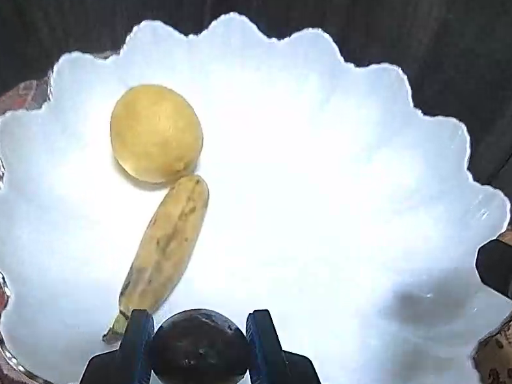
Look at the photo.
Does the yellow round fruit at pixel x=155, y=131 have a width larger than 4 inches? Answer yes or no.
Answer:
no
Who's farther from the camera here, the dark round plum or the yellow round fruit at pixel x=155, y=131?
Answer:
the yellow round fruit
Estimate how far from the lens the small banana at pixel x=166, y=245 is. Give it in inches.
Answer:
7.6 inches
